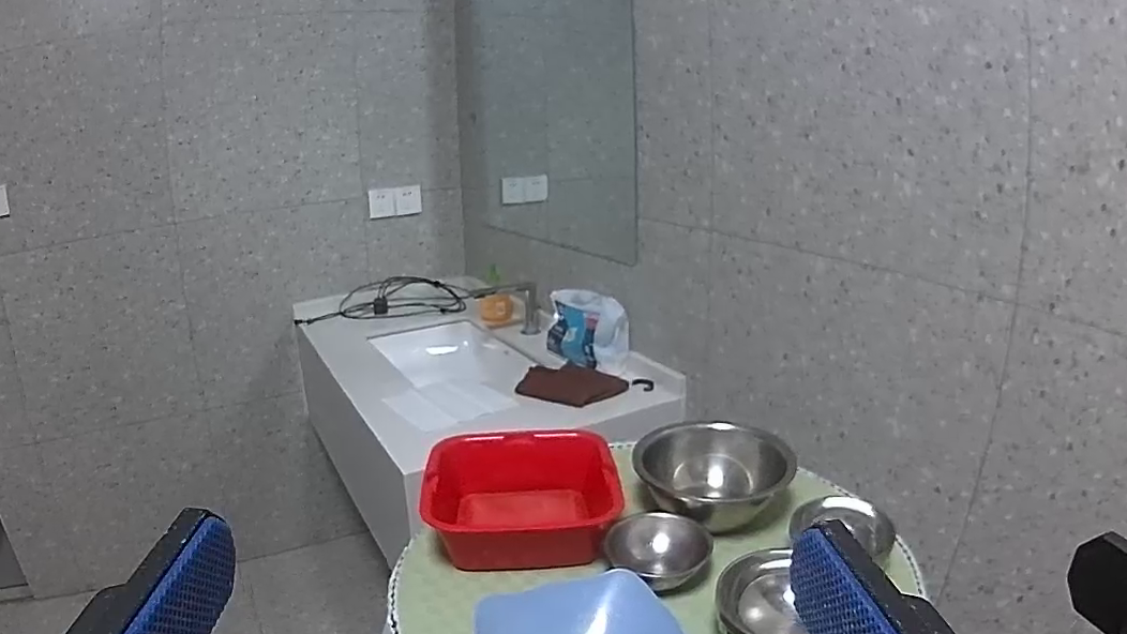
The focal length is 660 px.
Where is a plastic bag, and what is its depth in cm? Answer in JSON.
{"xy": [592, 332], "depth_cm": 143.4}
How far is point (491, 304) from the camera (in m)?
1.869
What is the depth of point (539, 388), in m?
1.362
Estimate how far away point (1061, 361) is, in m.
0.597
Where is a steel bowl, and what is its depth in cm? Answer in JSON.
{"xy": [652, 545], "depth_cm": 68.2}
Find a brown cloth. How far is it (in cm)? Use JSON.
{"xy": [574, 386], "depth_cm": 136.7}
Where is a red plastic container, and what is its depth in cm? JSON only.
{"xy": [504, 501], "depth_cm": 84.3}
